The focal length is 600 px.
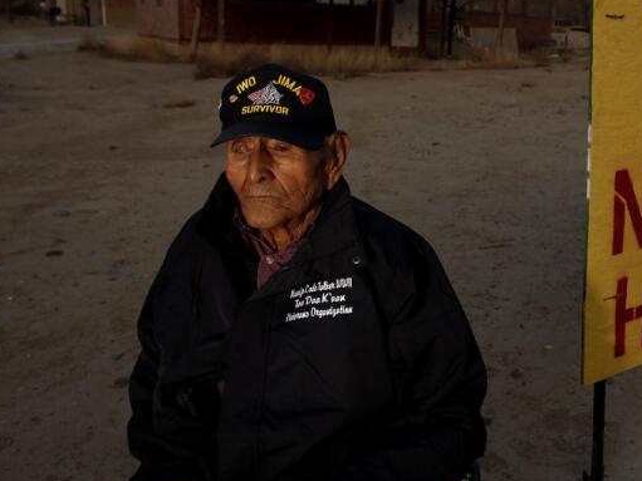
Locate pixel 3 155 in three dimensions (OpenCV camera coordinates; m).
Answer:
(-3.49, -1.08, 8.19)

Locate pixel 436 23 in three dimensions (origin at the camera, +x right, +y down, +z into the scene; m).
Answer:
(4.81, -9.09, 24.02)

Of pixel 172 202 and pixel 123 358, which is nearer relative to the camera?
pixel 123 358

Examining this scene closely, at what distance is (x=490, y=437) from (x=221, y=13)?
55.5 feet

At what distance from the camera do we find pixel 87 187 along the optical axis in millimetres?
6786

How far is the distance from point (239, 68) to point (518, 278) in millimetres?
12881

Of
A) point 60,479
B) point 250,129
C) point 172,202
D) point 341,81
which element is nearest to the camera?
point 250,129

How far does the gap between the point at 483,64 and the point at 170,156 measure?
13.8 m

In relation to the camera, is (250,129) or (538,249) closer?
(250,129)

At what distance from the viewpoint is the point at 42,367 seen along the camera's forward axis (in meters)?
3.68

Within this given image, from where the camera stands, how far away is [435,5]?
85.5ft

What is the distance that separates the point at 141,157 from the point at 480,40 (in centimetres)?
2194

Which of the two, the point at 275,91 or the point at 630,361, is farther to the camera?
the point at 630,361

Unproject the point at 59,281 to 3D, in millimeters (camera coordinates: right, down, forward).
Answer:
(-1620, 228, 4669)

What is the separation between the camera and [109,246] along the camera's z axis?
17.1 feet

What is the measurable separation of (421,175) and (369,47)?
559 inches

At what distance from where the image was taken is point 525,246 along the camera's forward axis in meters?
4.66

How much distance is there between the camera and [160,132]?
9.44 m

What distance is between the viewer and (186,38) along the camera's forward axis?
65.7ft

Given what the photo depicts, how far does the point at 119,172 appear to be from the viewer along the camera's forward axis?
7316 millimetres

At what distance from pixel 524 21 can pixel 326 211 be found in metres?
29.6

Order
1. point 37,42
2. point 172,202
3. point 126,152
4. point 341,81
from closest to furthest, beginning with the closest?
point 172,202 → point 126,152 → point 341,81 → point 37,42

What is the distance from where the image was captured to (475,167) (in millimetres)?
6850
